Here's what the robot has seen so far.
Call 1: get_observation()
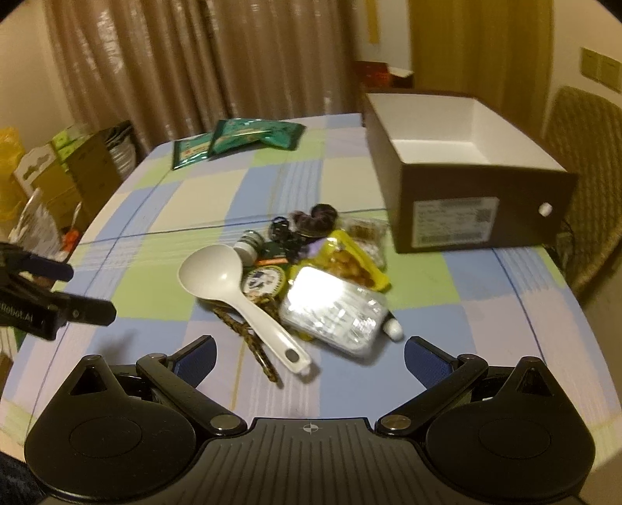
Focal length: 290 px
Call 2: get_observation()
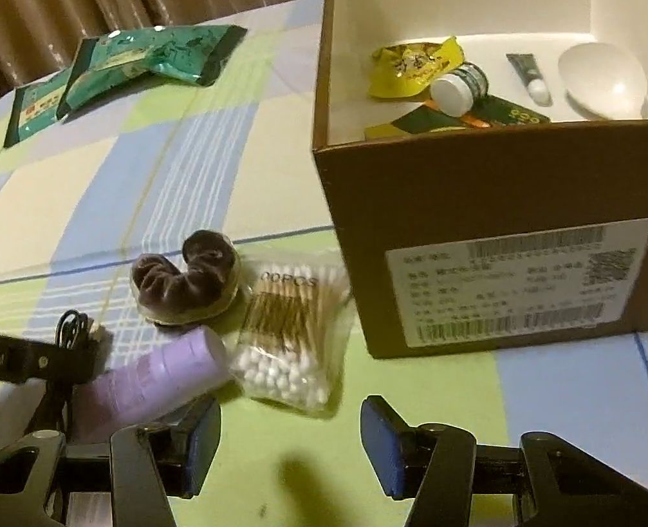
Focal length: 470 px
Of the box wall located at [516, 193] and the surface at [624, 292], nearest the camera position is the box wall located at [516, 193].
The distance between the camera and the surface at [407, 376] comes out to 21.1 cm.
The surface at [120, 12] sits 126.4 cm from the camera.
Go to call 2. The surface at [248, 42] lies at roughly 51.5 cm from the camera.
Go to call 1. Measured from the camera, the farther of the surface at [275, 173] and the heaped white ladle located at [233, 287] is the surface at [275, 173].
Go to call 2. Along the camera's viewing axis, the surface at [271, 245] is 28.6 cm out.
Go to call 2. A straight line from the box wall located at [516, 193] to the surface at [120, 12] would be 152.5 cm long.
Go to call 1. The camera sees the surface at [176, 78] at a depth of 118.8 cm.
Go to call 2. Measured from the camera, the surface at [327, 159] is 13.6 cm away.
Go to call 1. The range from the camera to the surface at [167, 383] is 7.0 cm.
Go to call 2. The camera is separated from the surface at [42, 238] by 34.9 cm.
